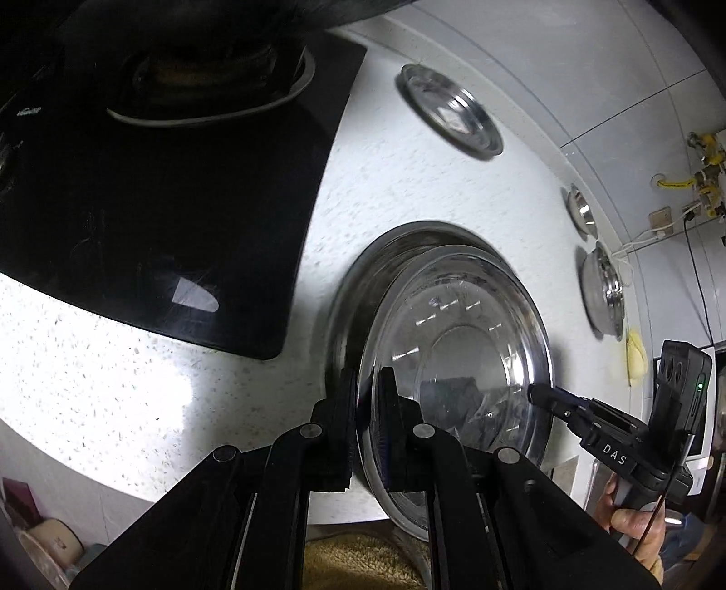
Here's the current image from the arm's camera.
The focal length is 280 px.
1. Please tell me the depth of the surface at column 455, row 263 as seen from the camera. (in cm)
17.7cm
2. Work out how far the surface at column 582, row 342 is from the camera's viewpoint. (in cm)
35.3cm
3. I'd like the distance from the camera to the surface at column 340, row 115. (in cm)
21.3cm
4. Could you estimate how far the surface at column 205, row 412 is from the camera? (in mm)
128mm
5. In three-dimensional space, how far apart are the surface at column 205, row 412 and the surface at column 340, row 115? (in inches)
10.2in
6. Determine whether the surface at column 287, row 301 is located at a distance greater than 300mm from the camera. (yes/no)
no
